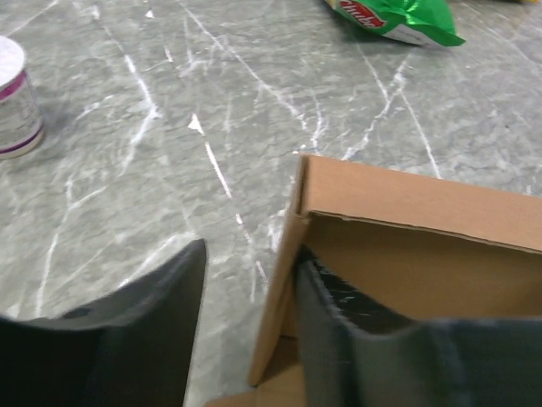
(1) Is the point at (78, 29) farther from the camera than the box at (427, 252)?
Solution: yes
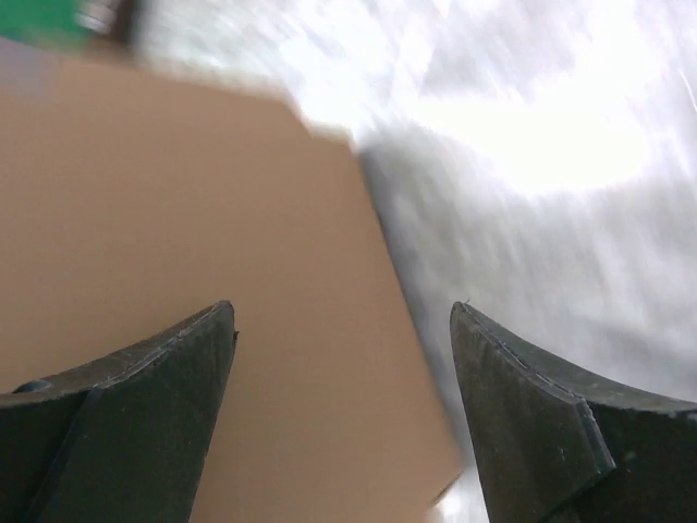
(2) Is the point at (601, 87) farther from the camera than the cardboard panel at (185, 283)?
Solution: yes
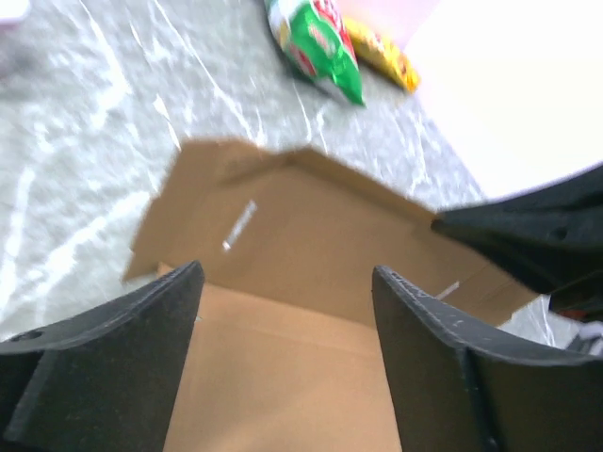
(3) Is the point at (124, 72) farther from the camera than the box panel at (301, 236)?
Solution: yes
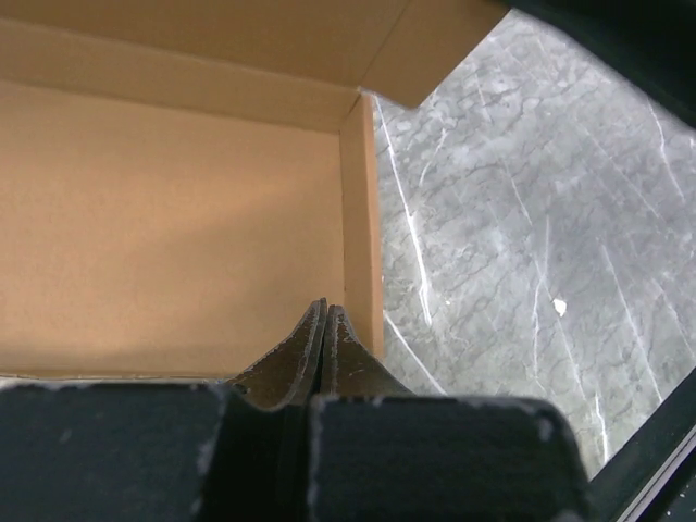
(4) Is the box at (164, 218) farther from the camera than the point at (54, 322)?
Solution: yes
